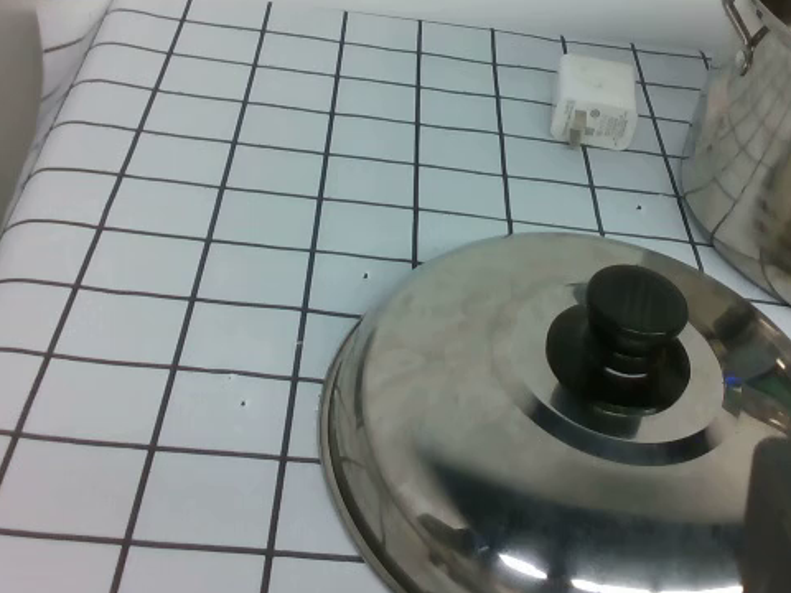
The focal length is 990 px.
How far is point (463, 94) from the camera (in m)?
0.621
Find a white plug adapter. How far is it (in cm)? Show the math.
Location: (597, 102)
Endpoints: (553, 97), (637, 108)
Apparent size = sqrt((637 - 553)^2 + (108 - 97)^2) = 85 px
Real size: about 4.9 cm
Distance from the camera = focal length * real size / apparent size = 990 * 4.9 / 85 = 57.1 cm
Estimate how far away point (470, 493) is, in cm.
32.4
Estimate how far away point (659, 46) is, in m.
0.712
